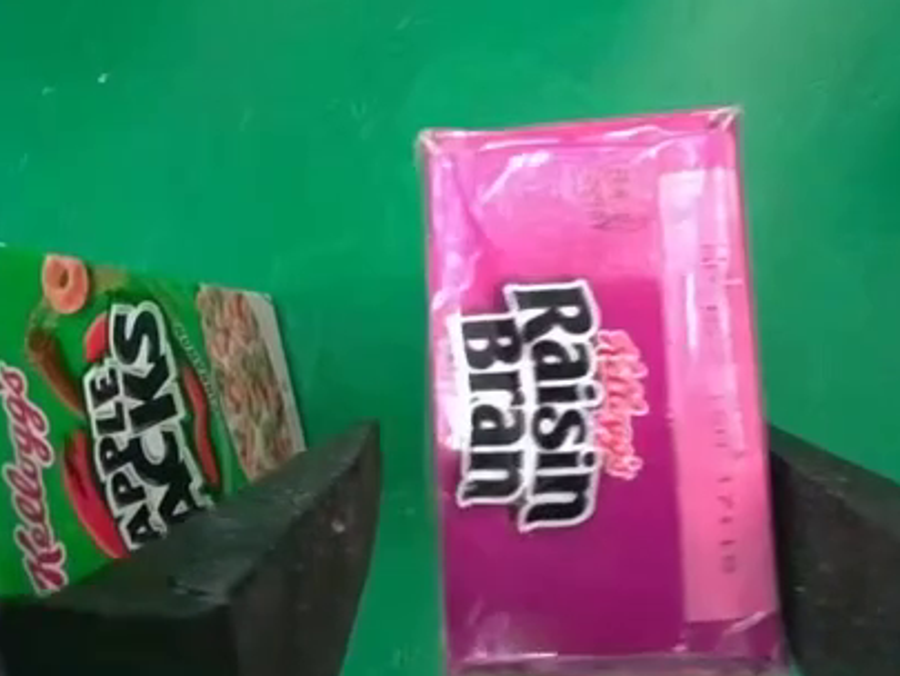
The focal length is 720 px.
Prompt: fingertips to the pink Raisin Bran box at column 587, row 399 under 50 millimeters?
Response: yes

